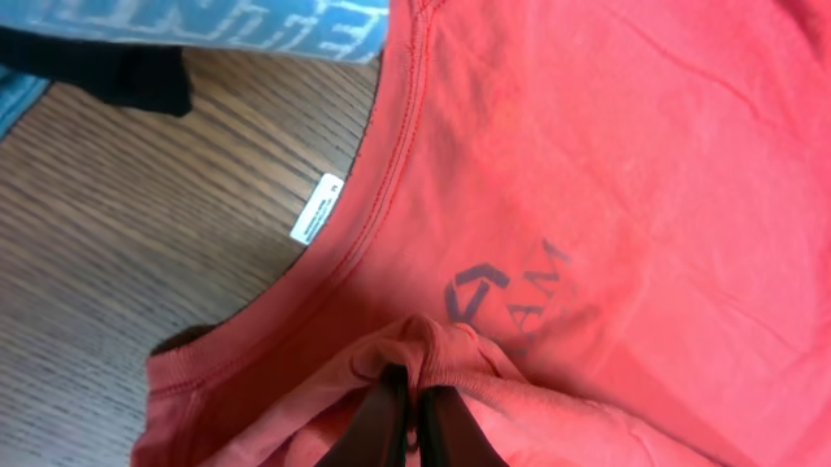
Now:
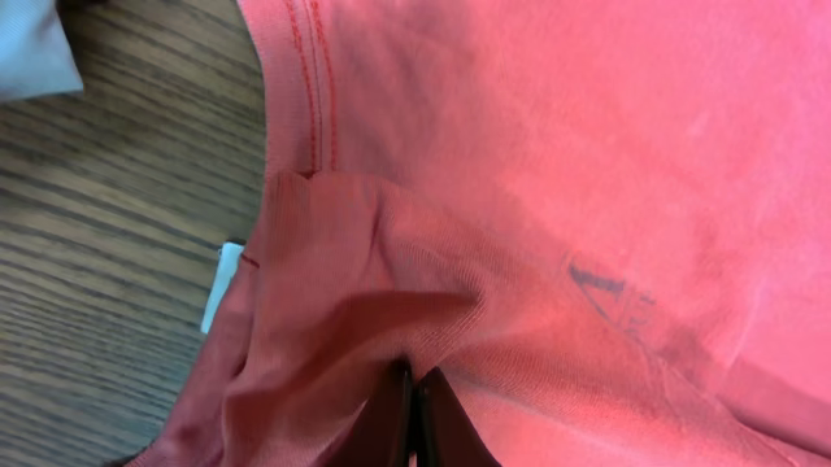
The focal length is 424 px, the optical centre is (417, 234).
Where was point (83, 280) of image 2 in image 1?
[212, 174]
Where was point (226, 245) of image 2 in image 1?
[326, 175]
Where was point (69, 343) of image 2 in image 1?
[186, 221]
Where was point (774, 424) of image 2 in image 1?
[645, 369]
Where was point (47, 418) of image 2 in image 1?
[151, 280]
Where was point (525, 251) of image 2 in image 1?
[521, 220]
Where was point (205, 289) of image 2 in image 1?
[302, 200]
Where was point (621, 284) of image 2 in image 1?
[571, 259]
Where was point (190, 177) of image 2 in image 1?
[313, 116]
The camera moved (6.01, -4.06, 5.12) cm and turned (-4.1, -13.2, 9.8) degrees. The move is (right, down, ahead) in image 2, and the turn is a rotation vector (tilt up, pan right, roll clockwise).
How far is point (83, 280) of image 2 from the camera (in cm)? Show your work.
Same point in image 1: (212, 174)
Lens distortion: small
Without the rotation = (212, 174) rotated by (4.1, 13.2, -9.8) degrees = (312, 174)
Disparity in x = 312 - 83 = 229 px
Pixels from centre = 312 - 417 = -105 px
Depth = (focal length * move right - pixels from centre * move ahead) / disparity = (424 * 6.01 - (-105) * 5.12) / 229 = (2548.24 - (-537.6)) / 229 = 3085.84 / 229 = 13.5 cm
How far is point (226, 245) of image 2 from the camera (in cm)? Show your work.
Same point in image 1: (326, 175)
Lens distortion: small
Without the rotation = (326, 175) rotated by (4.1, 13.2, -9.8) degrees = (413, 154)
Disparity in x = 413 - 226 = 187 px
Pixels from centre = 413 - 417 = -4 px
Depth = (focal length * move right - pixels from centre * move ahead) / disparity = (424 * 6.01 - (-4) * 5.12) / 187 = (2548.24 - (-20.48)) / 187 = 2568.72 / 187 = 13.7 cm
